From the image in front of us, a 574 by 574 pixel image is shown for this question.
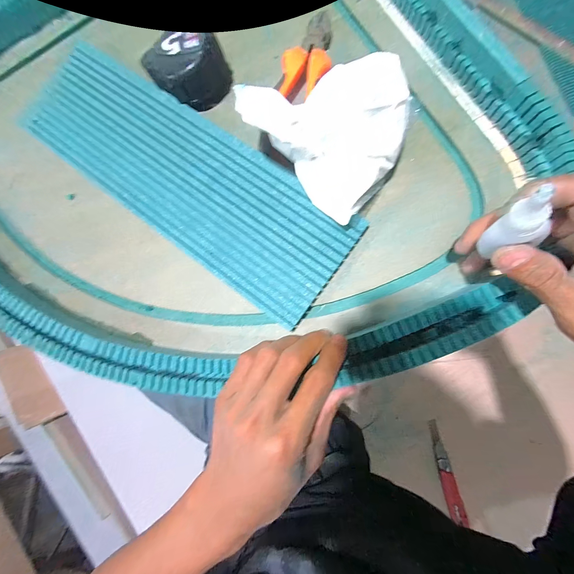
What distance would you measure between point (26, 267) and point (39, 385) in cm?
114.7

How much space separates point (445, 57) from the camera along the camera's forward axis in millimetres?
250

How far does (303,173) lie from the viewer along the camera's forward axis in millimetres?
224

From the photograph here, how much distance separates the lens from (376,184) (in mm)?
232

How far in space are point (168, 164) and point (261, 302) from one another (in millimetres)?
175

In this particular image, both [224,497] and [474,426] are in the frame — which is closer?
[224,497]

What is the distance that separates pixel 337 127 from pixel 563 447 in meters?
0.744

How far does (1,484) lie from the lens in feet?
4.321

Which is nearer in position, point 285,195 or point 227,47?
point 285,195

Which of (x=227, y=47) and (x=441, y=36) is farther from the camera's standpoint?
(x=227, y=47)

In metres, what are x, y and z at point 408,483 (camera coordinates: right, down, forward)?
(0.256, 0.411, 0.529)

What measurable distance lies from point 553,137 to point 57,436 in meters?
1.646

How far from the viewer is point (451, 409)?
1.792ft

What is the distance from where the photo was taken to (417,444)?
54.4 centimetres

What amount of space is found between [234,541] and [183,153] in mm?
337

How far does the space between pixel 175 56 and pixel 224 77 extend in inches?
1.89

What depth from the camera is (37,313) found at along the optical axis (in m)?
0.239

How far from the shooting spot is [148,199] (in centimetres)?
25.9

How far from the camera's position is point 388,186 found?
0.248 m

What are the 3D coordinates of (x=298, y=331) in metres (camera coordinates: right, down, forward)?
(0.011, 0.042, 0.240)

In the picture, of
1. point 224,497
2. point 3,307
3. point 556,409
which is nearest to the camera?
point 224,497

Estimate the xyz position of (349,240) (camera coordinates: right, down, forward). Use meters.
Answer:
(0.058, -0.043, 0.234)

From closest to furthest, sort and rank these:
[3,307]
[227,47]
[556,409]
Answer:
[3,307] < [227,47] < [556,409]
